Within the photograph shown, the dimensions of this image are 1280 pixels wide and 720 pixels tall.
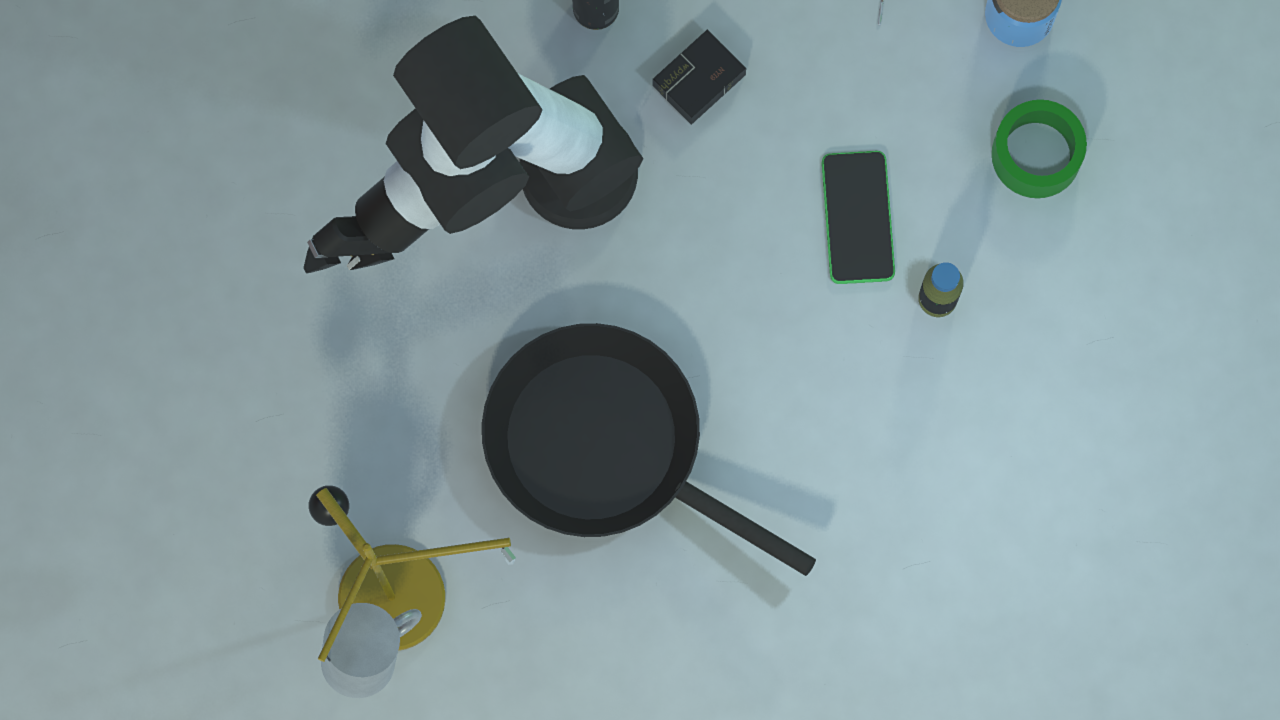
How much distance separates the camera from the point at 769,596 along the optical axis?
3607mm

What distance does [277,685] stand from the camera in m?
3.586

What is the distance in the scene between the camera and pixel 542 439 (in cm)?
364.2

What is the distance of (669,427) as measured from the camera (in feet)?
11.958

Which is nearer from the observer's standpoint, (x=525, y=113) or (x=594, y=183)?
(x=525, y=113)

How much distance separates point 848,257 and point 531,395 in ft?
1.273

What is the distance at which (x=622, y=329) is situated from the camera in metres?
3.627

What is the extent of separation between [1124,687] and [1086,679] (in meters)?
0.042

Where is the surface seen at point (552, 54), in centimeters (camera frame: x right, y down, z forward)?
(-10.0, -34.8, 374.5)

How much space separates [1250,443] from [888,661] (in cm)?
47.3

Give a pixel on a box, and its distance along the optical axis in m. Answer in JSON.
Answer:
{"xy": [699, 76], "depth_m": 3.709}

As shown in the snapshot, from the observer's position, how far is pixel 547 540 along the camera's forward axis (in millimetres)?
3621

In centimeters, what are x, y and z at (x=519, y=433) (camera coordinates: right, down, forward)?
(-13.4, 8.2, 364.4)

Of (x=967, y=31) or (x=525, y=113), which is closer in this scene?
(x=525, y=113)

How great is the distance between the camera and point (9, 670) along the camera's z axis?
3.590 m

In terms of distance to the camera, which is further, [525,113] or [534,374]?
[534,374]

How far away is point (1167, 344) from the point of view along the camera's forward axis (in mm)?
3669

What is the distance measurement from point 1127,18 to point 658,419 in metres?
0.713
